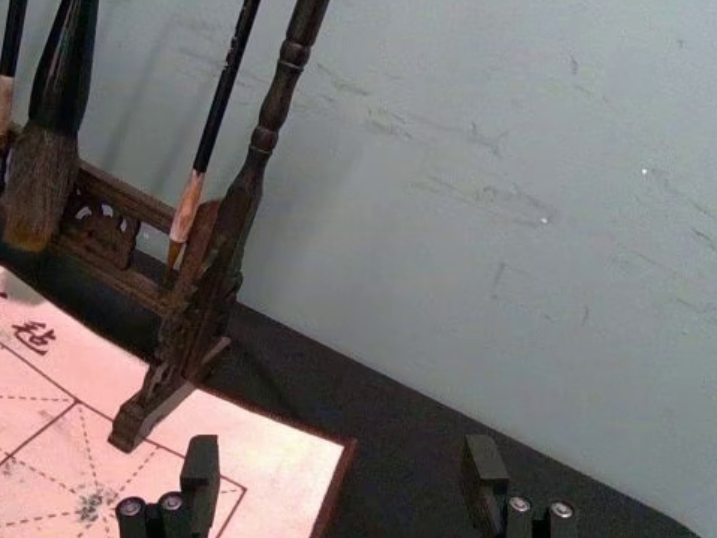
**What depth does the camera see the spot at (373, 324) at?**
16.9 inches

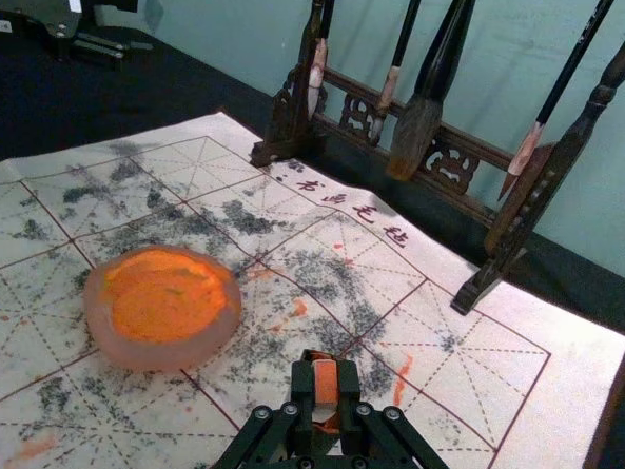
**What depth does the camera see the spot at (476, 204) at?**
13.1 inches

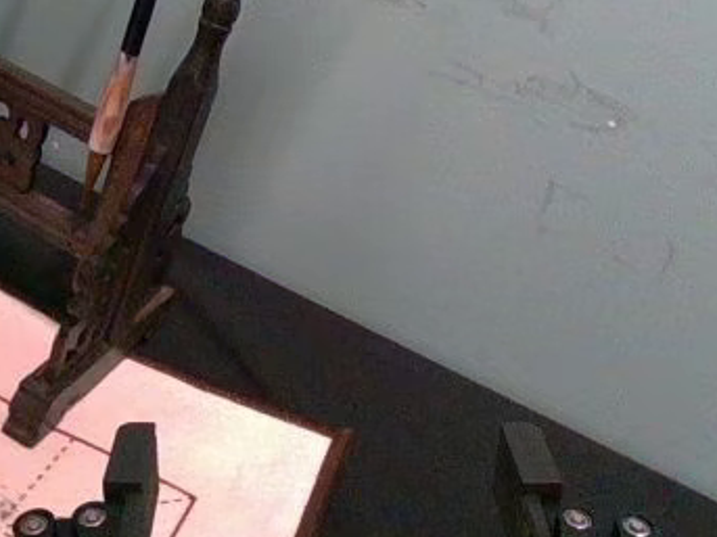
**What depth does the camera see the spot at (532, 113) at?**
15.2 inches

